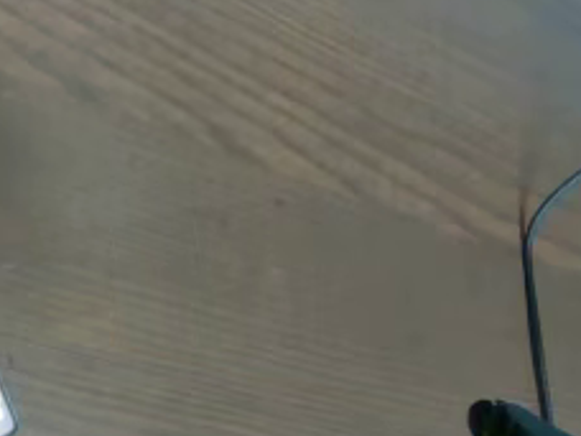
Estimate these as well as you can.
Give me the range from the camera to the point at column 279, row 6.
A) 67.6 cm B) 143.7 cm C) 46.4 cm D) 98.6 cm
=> C
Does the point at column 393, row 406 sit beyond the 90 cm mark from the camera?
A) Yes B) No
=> B
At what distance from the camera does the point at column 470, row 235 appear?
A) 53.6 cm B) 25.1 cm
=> A
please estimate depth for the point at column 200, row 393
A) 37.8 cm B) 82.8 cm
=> A
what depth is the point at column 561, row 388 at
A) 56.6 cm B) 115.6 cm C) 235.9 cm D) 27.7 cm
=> A
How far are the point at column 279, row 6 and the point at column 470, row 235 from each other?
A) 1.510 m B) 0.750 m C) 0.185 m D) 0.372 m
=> C
